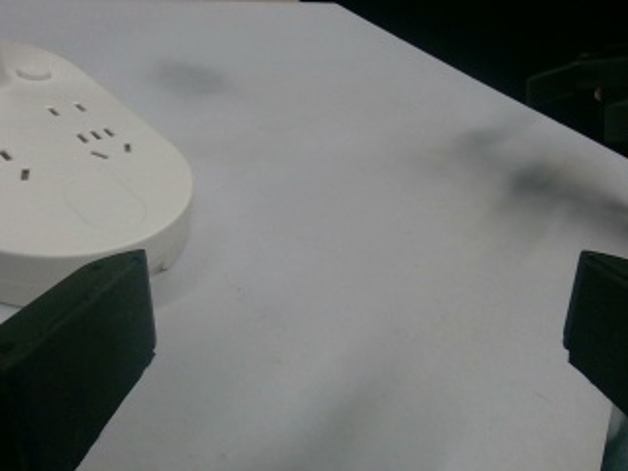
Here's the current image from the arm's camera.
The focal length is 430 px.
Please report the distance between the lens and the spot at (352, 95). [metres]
0.400 m
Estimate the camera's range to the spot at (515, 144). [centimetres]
42.9 cm
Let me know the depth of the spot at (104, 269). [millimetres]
78 mm
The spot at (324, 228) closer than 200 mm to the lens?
no
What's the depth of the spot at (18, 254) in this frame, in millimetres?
143 mm
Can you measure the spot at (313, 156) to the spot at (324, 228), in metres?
0.076 m
